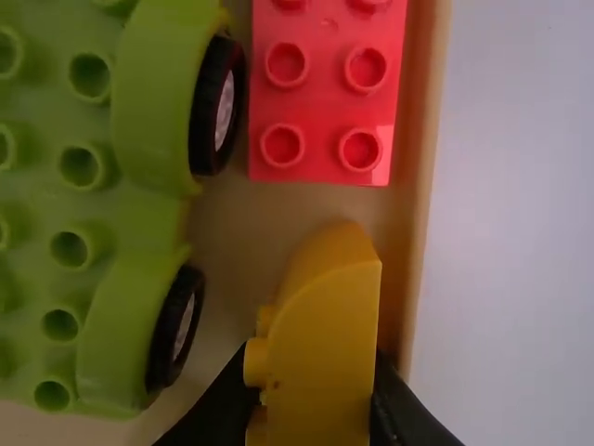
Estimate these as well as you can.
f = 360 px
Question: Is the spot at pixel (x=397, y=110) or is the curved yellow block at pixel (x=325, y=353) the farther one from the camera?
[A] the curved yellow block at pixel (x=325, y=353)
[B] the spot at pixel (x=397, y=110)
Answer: B

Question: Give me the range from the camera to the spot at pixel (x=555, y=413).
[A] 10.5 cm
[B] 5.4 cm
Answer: A

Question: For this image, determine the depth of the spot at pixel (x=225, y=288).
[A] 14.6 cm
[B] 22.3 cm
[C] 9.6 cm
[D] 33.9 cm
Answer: C

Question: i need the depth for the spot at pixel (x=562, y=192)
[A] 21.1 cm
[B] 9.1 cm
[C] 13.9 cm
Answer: B

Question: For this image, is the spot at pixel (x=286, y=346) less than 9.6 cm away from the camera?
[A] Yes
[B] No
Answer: A

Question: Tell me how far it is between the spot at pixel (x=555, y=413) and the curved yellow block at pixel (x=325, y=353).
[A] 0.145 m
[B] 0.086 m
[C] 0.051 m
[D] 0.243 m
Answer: B

